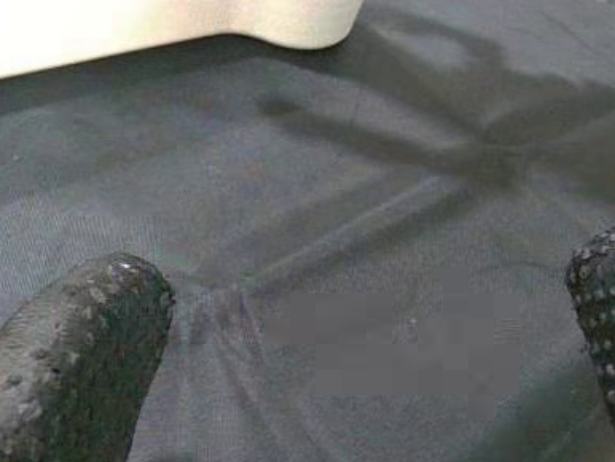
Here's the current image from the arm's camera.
| point (x=3, y=136) observed depth | 189 mm |
| distance from camera to point (x=611, y=184) | 246 mm |
| relative depth point (x=520, y=171) wrt point (x=510, y=408) | 66 mm |
| nearest pick (point (x=42, y=254), point (x=128, y=306)) | point (x=128, y=306) |
